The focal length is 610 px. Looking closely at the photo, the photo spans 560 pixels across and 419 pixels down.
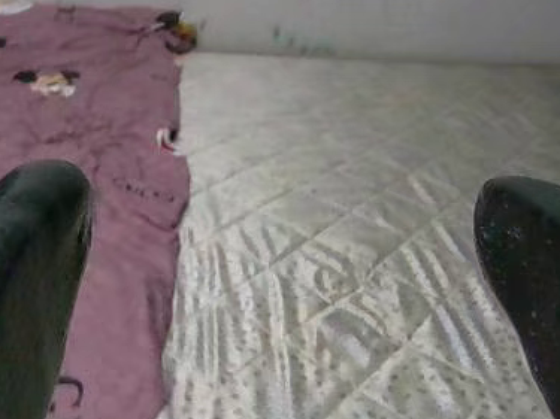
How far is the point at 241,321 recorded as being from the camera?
0.68 m

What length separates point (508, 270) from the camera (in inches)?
3.74

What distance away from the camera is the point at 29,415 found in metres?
0.08

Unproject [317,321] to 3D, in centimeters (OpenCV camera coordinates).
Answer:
(4.0, 12.3, 68.8)

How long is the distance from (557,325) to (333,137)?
3.362 ft

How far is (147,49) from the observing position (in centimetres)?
129.6

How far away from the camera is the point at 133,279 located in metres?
0.67

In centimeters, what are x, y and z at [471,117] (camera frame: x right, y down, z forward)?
(38.8, -19.0, 124.3)

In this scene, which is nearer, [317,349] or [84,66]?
[317,349]

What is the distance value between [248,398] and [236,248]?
23.6 cm

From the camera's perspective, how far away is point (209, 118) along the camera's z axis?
111.2cm

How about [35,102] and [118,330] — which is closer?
[118,330]

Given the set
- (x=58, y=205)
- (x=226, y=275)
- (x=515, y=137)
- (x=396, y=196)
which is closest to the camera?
(x=58, y=205)

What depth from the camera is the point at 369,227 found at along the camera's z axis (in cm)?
85.9

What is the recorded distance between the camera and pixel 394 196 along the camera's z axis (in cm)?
93.8

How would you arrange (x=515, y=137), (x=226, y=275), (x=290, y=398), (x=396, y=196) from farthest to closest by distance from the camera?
(x=515, y=137) > (x=396, y=196) > (x=226, y=275) > (x=290, y=398)

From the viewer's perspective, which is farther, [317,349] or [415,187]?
[415,187]

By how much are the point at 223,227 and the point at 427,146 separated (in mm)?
460

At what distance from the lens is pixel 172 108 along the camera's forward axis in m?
1.11

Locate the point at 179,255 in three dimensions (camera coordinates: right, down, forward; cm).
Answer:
(-12.6, 5.7, 75.8)

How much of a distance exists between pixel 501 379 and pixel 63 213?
64.0cm

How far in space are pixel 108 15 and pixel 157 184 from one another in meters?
0.66

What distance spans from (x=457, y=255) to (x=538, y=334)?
76.1 centimetres
